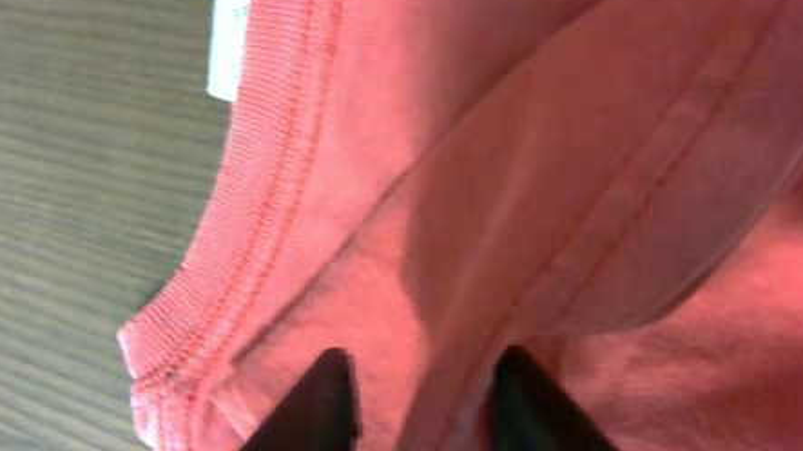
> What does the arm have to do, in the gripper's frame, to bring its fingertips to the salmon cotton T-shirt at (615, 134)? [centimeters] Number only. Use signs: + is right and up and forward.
(4, 3, 3)
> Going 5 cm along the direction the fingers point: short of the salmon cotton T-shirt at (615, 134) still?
No.
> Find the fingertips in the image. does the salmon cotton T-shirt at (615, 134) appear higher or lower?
Higher.
